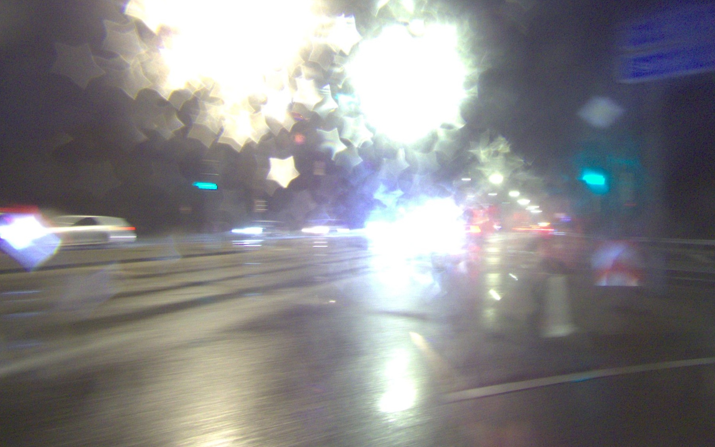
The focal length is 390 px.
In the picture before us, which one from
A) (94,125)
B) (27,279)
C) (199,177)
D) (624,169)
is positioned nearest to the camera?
(27,279)

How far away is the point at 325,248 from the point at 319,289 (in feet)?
31.5

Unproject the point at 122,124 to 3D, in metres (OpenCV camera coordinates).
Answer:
(-21.99, -8.89, 36.59)

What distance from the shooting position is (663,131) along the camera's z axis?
7.85 meters

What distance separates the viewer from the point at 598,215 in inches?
381

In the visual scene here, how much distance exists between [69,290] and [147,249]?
21.4ft

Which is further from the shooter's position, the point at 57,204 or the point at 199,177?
the point at 57,204

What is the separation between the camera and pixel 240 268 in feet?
33.6

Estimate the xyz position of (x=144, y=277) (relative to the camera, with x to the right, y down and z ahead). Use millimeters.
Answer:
(-4518, 1112, 8307)

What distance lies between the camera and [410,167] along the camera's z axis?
35950 mm

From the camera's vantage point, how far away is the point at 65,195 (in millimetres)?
29205

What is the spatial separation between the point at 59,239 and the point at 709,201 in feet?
68.0

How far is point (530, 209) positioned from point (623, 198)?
30.1m

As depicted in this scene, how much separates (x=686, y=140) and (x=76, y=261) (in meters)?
14.4

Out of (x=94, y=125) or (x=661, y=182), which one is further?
(x=94, y=125)

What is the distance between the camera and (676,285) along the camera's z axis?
902 cm

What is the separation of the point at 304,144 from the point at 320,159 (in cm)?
3115

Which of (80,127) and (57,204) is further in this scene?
(80,127)

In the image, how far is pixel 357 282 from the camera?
8.81 meters

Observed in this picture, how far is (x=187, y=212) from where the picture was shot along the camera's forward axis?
39305mm

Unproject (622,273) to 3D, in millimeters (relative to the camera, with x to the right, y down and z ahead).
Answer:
(4387, 801, 6431)

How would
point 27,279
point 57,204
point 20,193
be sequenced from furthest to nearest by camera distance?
point 57,204, point 20,193, point 27,279

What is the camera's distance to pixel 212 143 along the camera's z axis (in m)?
15.4
